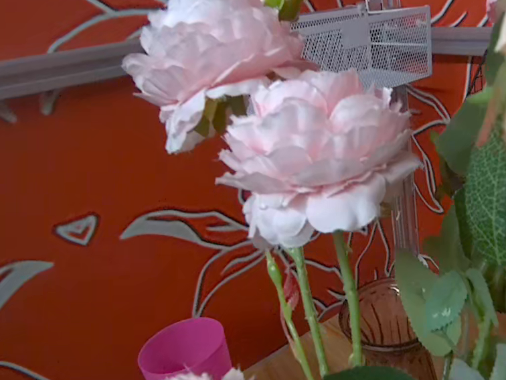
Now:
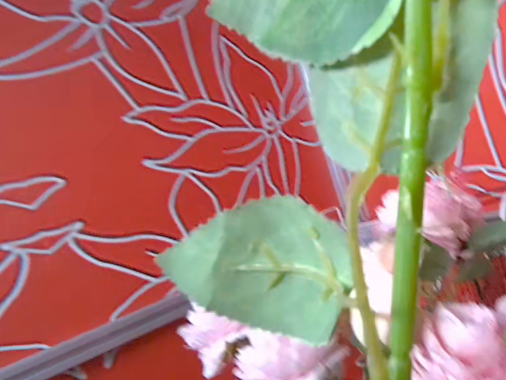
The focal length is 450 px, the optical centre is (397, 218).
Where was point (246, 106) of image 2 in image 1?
out of view
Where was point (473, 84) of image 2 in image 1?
moved
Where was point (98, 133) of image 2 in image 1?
out of view
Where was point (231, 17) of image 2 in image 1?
out of view
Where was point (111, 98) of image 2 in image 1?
out of view
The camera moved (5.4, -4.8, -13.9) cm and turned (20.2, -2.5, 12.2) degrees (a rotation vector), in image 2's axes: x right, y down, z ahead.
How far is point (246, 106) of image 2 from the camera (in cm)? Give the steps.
In image 1: out of view, so can't triangulate
Depth: about 80.4 cm
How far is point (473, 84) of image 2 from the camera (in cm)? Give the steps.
In image 1: it moved, so can't triangulate
Depth: about 7.7 cm
